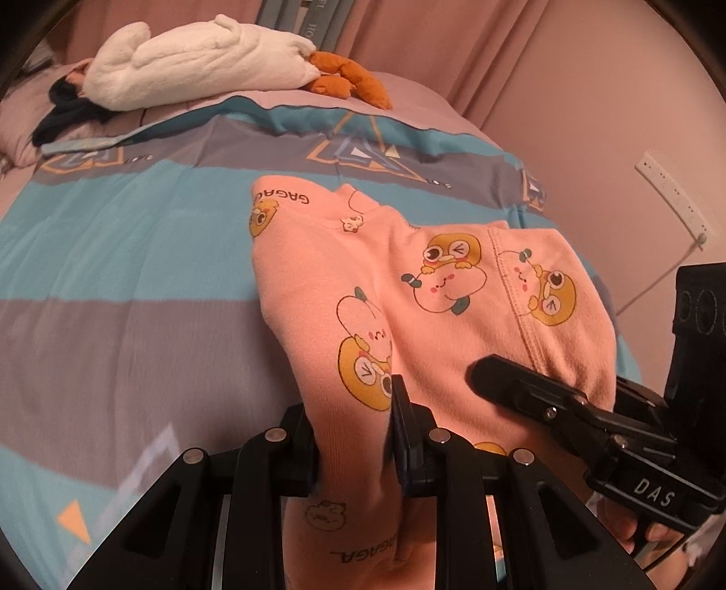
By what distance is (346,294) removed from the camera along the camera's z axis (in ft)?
0.353

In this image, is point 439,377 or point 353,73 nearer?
point 439,377

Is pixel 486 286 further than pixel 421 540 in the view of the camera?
Yes

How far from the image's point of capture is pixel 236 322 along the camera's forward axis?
223mm

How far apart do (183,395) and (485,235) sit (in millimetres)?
234

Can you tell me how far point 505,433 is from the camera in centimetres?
10.4

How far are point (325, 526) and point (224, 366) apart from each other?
0.520ft

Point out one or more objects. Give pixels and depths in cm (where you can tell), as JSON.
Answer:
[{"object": "small pink garment", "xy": [435, 290], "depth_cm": 14.2}, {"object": "white plush toy", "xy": [199, 63]}, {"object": "power strip", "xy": [671, 194]}]

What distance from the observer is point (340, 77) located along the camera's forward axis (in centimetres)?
54.8

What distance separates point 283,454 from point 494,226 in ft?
0.530

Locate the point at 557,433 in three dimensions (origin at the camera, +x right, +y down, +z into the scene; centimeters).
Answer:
(7.8, 4.9, 8.5)

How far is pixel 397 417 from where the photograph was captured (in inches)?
3.57

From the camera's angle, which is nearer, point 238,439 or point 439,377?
point 439,377

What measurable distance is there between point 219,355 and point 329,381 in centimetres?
15.6

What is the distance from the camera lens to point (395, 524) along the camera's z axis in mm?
82

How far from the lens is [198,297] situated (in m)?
0.222

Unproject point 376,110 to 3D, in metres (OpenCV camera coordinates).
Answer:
(0.029, -0.428, 0.486)

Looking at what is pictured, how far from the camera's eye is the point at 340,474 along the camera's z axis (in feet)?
0.254
